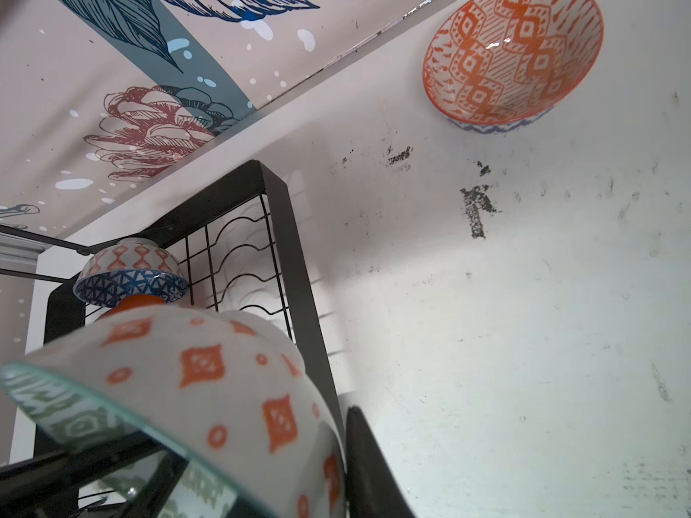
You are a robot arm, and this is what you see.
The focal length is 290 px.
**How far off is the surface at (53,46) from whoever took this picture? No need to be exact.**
12 inches

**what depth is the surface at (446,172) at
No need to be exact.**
11 inches

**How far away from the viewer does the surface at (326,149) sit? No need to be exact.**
14 inches

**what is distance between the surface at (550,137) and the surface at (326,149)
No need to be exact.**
8 inches

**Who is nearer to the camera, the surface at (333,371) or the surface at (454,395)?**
The surface at (454,395)

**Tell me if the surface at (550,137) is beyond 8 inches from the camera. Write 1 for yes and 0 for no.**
1

